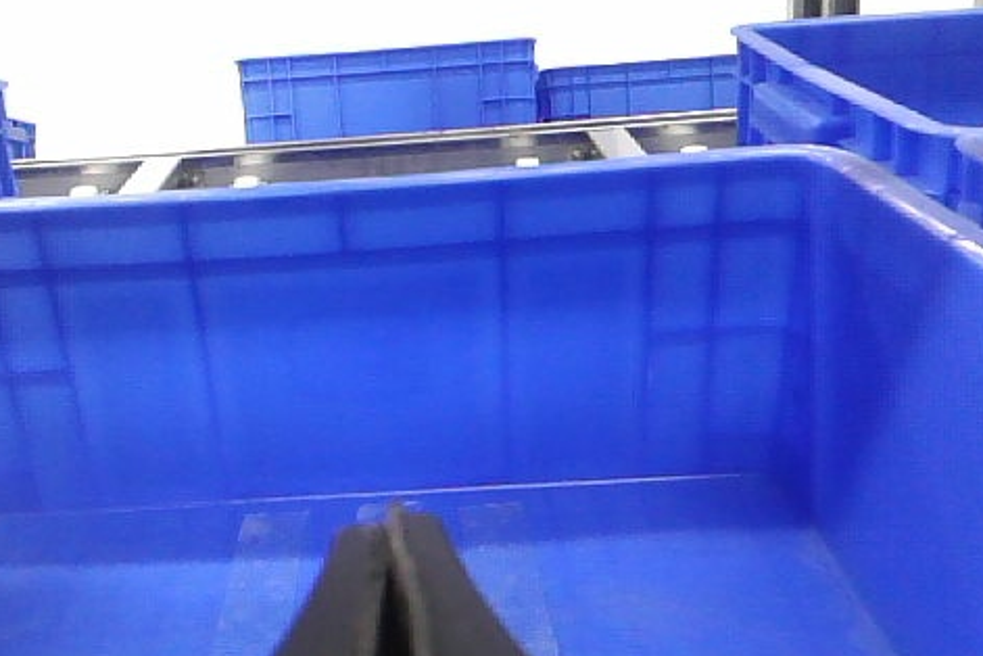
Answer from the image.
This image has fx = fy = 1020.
Input: Figure out the distance from the fingertips to the empty blue crate at (877, 469). Report lengths in inches. Number only.
Output: 13.4
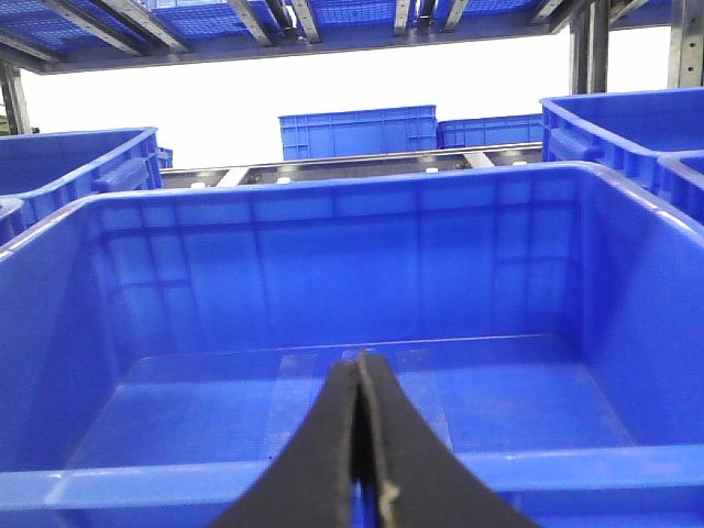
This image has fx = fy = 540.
Input: Figure out the distance from the fingertips to the box at (330, 197). Report lengths in inches. Number only.
Output: 13.4
